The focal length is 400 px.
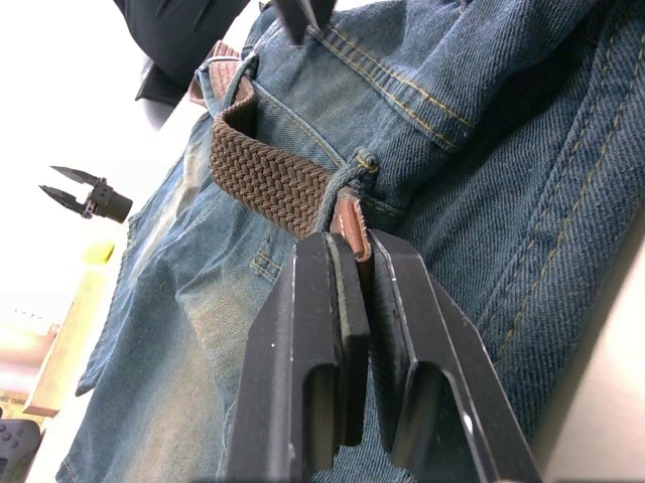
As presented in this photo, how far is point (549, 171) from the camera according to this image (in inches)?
4.03

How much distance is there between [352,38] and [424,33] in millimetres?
43

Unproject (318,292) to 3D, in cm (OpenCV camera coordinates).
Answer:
(0.0, 0.9, 6.6)

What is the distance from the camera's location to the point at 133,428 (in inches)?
9.97

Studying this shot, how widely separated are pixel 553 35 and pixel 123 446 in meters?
0.31

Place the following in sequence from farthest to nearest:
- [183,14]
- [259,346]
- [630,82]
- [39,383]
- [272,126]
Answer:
[183,14] > [39,383] > [272,126] > [630,82] > [259,346]

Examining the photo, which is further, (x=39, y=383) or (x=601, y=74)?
(x=39, y=383)

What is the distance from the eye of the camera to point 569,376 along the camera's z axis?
84 millimetres

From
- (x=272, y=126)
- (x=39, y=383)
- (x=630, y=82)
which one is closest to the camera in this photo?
(x=630, y=82)

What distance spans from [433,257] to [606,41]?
0.07 metres

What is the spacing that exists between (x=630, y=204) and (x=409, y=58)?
86mm

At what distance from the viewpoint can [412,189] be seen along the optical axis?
0.414 feet

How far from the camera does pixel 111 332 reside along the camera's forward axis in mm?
400

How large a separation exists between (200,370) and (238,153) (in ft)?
0.40

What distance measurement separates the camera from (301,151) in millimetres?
183

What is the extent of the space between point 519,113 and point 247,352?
0.10 meters

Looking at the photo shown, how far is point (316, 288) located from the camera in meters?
0.07

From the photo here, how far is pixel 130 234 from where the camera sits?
53.0 centimetres

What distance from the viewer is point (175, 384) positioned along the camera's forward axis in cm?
23.2

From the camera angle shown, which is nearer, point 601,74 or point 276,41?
point 601,74

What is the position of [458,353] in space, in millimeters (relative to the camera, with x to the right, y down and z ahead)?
(21, 17, 60)

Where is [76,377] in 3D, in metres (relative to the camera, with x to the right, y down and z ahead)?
(-0.289, 0.163, 0.463)

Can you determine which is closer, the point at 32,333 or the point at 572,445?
the point at 572,445
